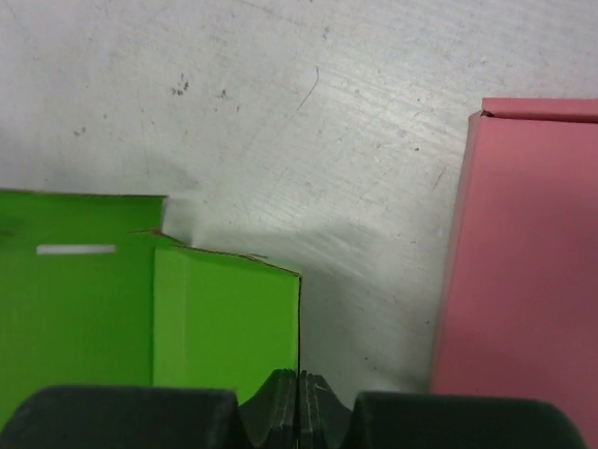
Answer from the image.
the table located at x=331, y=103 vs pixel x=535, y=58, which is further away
It would be the table located at x=331, y=103.

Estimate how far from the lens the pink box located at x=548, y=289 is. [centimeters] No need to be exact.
I'd estimate 13 centimeters.

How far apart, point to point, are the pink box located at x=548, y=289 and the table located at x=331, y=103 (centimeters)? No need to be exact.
It's about 10 centimeters.

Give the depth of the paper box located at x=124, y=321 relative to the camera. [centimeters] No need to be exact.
Its depth is about 21 centimeters.

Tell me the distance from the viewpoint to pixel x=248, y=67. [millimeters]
Pixel x=248, y=67 sits about 175 millimeters away.

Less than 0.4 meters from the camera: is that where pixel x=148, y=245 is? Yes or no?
Yes.

